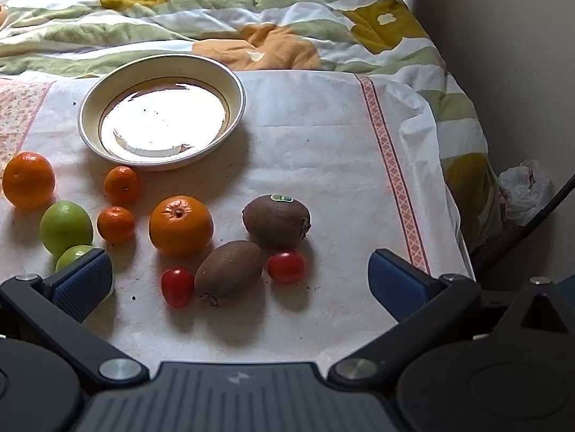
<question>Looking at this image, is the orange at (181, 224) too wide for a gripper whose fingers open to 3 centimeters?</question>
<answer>yes</answer>
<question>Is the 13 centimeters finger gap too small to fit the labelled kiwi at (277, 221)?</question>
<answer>no</answer>
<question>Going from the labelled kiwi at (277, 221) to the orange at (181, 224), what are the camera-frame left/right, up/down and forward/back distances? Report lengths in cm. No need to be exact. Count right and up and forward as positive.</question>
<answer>-8, 0, -1</answer>
